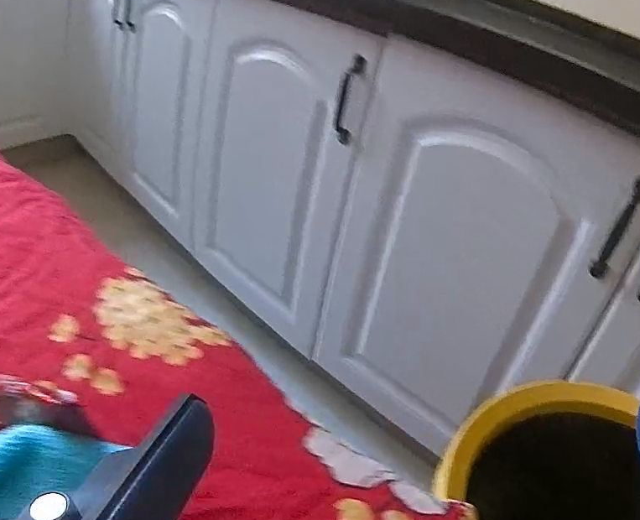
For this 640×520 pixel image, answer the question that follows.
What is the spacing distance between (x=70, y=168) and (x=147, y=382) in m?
1.458

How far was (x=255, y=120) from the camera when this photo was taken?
85.5 centimetres

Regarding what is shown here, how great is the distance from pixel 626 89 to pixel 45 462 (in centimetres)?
52.4

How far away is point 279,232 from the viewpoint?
0.894 m

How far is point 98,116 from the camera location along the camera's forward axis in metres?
1.357

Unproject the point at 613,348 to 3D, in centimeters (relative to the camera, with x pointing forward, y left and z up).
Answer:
(52.3, -33.7, -10.5)

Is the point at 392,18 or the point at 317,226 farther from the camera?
the point at 317,226

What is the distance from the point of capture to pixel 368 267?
0.765 meters

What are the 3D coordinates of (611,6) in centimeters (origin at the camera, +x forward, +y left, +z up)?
(84.1, -57.2, 53.0)

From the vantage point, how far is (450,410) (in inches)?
29.33

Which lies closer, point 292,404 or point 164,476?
point 164,476

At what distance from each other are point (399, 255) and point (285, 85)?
1.047 feet

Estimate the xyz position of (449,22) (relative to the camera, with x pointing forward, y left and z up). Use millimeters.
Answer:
(531, -138, 272)

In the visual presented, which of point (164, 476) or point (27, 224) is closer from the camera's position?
point (164, 476)

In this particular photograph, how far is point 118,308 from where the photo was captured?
302 mm

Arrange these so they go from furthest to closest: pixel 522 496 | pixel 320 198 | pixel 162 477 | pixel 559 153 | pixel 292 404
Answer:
pixel 320 198
pixel 559 153
pixel 522 496
pixel 292 404
pixel 162 477

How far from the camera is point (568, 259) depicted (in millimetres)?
537

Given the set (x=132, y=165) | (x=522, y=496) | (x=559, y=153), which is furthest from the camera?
(x=132, y=165)

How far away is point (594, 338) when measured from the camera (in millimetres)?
539

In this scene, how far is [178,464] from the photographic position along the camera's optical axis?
9.8 centimetres

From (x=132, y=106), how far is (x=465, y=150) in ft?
2.974

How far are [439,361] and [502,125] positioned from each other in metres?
0.355

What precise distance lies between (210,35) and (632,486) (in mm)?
941
